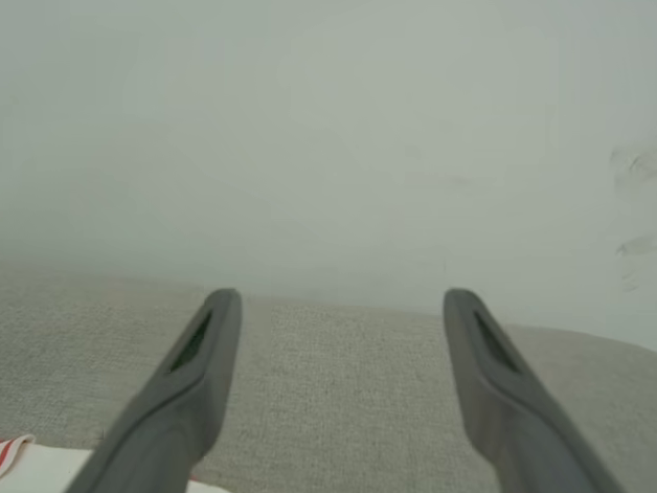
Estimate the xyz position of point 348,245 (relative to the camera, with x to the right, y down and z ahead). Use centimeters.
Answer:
(2.2, -0.1, 56.5)

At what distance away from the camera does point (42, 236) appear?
1.906ft

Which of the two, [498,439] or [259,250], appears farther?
[259,250]

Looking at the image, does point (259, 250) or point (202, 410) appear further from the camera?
point (259, 250)

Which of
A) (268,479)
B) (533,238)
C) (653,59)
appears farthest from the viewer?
(533,238)

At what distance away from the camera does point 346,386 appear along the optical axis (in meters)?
0.30

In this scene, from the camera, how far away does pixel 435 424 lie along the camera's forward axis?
0.922 feet

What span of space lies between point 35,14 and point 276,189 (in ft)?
0.93

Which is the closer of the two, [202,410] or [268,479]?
[202,410]

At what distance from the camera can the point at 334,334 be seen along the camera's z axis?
1.179ft

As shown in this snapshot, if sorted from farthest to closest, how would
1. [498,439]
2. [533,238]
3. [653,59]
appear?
[533,238], [653,59], [498,439]

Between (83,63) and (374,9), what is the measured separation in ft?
0.94

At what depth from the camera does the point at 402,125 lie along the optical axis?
1.679 ft

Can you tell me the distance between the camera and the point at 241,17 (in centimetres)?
48.3

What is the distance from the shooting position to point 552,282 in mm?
569

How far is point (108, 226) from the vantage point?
571 mm

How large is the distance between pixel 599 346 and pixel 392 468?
24.8 centimetres

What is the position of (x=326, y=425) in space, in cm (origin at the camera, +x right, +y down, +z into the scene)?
(-0.1, 9.7, 26.9)

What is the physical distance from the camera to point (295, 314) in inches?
15.00

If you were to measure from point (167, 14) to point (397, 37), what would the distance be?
215mm

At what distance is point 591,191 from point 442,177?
0.16 m

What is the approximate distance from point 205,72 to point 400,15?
0.631ft

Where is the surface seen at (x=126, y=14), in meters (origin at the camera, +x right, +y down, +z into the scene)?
(-0.190, -0.219, 0.487)
